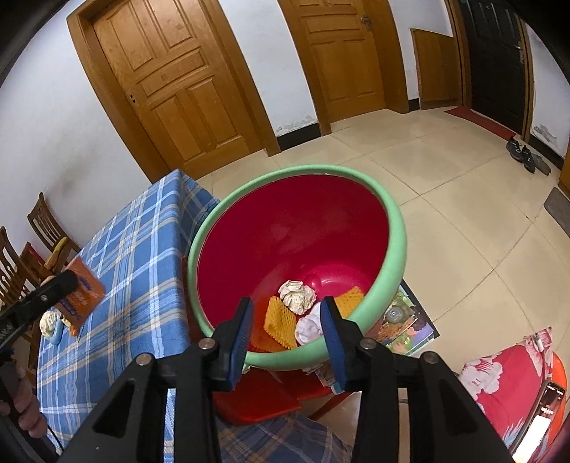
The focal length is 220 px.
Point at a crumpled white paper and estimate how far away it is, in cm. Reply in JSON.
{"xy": [297, 296], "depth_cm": 40.0}
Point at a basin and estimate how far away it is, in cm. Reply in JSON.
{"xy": [395, 242], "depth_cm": 15.0}
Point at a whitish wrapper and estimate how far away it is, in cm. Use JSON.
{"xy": [308, 325], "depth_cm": 33.6}
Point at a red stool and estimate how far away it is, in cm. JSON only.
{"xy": [255, 401], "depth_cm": 20.6}
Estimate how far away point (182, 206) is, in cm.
32.8
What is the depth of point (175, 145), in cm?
143.8
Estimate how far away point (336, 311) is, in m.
0.103
